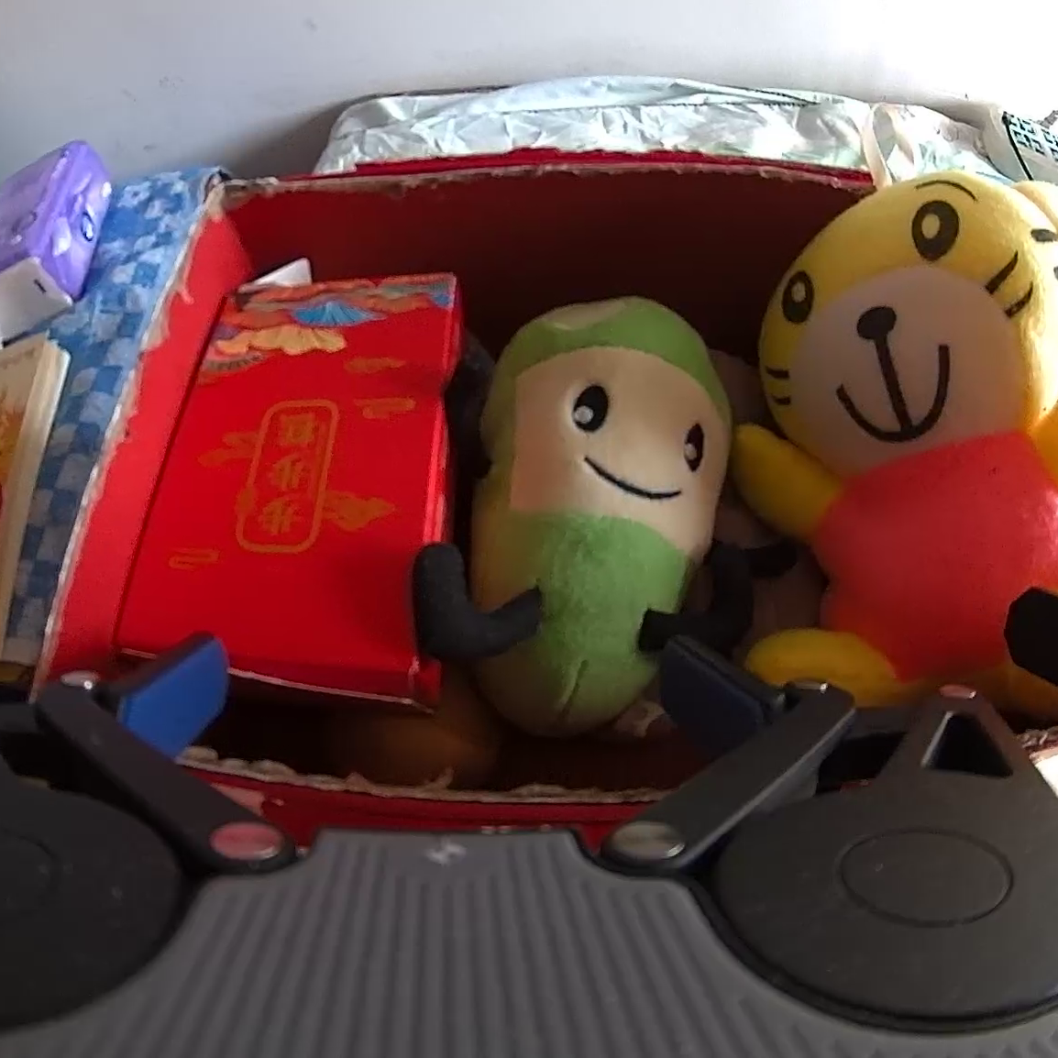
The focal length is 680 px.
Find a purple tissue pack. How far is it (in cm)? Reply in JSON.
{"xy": [37, 233], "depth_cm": 38.1}
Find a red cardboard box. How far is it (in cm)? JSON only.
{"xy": [137, 435], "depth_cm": 17.4}
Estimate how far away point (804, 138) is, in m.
0.42
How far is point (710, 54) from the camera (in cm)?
45.4
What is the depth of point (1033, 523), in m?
0.13
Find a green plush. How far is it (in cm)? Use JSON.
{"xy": [596, 508], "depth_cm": 17.1}
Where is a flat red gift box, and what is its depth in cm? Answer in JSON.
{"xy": [303, 471], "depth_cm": 18.0}
